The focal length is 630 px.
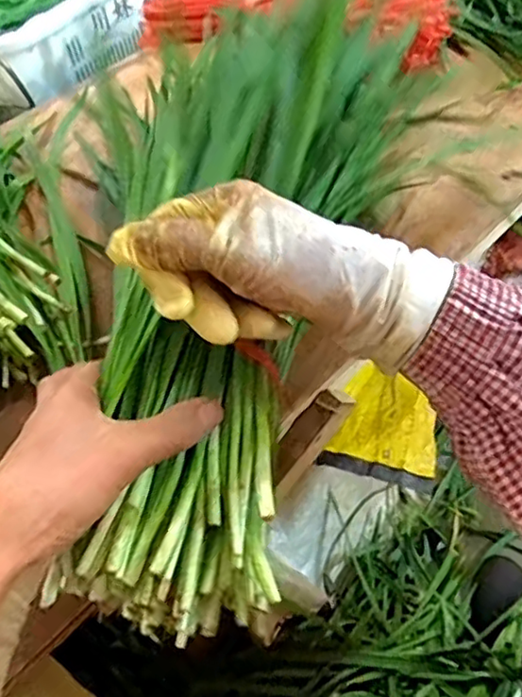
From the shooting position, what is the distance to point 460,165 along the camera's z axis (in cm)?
51.5

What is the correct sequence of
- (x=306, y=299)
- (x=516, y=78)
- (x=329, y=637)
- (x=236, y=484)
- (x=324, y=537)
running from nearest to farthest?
1. (x=306, y=299)
2. (x=236, y=484)
3. (x=516, y=78)
4. (x=329, y=637)
5. (x=324, y=537)

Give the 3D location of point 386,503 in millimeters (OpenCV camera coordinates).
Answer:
(164, 203, 817)

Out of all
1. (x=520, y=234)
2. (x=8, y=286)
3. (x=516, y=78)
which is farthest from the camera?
(x=520, y=234)

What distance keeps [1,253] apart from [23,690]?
294 mm

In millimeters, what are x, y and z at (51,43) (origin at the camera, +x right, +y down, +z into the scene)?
(-325, -472, 986)

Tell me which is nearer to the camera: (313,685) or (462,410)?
(462,410)

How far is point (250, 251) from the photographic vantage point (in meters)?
0.253

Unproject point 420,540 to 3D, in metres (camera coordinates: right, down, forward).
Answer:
(0.203, 0.244, 0.794)

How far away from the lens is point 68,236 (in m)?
0.518

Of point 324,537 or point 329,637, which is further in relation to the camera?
point 324,537

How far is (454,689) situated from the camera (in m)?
0.617

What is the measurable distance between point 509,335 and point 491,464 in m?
0.058

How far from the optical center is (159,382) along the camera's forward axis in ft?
0.978

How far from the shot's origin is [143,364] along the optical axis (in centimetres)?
30.3

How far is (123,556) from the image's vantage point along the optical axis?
0.266 meters

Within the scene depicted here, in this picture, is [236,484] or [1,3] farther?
[1,3]

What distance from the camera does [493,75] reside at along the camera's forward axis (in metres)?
0.588

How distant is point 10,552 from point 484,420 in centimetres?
19.6

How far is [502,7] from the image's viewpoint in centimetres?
61.0

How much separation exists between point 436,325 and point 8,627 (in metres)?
0.196

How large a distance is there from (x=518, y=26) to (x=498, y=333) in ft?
1.588

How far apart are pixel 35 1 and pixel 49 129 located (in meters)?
0.683
